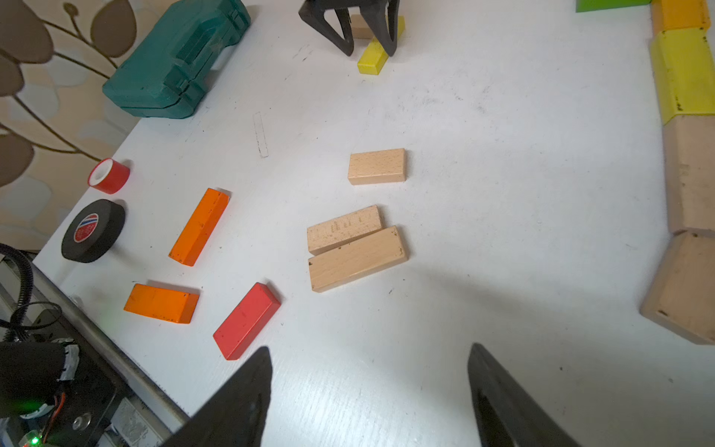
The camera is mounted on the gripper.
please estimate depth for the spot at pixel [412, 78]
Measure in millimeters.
320 mm
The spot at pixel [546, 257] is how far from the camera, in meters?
0.197 m
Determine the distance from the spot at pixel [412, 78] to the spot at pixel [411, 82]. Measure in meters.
0.008 m
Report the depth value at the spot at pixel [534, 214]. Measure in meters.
0.212 m
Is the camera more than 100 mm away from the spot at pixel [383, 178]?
yes
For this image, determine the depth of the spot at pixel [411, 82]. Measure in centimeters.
31.6 cm
